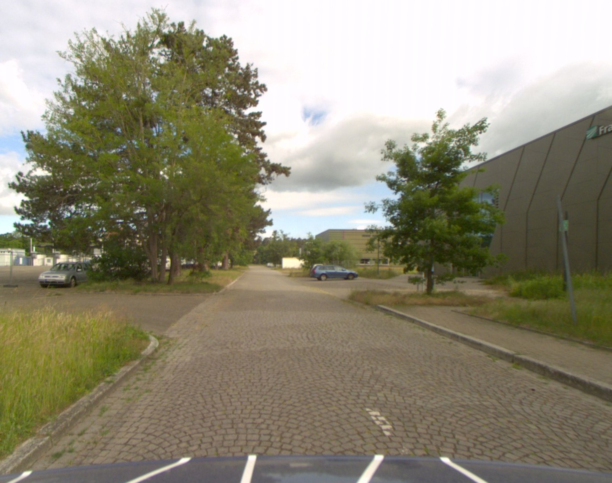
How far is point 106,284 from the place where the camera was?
17367mm

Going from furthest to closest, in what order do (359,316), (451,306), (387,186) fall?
1. (387,186)
2. (451,306)
3. (359,316)

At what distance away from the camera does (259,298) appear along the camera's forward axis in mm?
17293

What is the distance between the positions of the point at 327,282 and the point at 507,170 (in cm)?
1622

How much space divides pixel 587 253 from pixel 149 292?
24701 mm

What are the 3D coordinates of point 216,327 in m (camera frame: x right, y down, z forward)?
(-2.32, 2.21, 9.16)

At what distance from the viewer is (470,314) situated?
11577mm

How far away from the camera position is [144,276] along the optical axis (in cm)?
2048

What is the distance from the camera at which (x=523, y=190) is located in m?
30.2

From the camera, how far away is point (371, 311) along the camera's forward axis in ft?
45.7

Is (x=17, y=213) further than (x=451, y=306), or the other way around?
(x=17, y=213)

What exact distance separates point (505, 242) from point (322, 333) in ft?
89.9

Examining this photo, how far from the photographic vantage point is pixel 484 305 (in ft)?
45.2

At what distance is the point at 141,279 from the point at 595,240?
2581 centimetres

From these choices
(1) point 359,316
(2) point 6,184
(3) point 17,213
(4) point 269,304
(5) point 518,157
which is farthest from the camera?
(5) point 518,157

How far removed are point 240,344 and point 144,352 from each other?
1851mm

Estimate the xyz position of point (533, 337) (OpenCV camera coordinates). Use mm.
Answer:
(4742, 2074, 8671)

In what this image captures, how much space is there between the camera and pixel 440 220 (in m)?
13.9

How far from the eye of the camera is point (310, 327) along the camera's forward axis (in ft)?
31.6

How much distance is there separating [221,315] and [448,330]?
251 inches

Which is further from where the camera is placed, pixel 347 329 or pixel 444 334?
pixel 347 329

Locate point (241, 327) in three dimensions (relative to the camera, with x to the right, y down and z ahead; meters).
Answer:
(-1.70, 2.21, 9.31)

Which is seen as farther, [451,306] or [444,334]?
[451,306]
